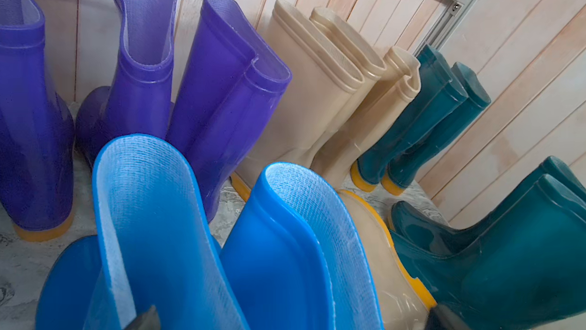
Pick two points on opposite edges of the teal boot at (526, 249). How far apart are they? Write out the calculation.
Real span ≈ 15.7 cm
Edges: (510, 206), (554, 320)
Span in the image = sqrt((554 - 510)^2 + (320 - 206)^2) = 122 px
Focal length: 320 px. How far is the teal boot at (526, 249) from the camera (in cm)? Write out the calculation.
Depth = focal length * real span / span in the image = 320 * 15.7 / 122 = 41.2 cm
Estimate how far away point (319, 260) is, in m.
0.167
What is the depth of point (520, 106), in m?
0.683
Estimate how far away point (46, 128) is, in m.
0.251
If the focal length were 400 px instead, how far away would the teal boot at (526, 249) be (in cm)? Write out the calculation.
Depth = focal length * real span / span in the image = 400 * 15.7 / 122 = 51.5 cm
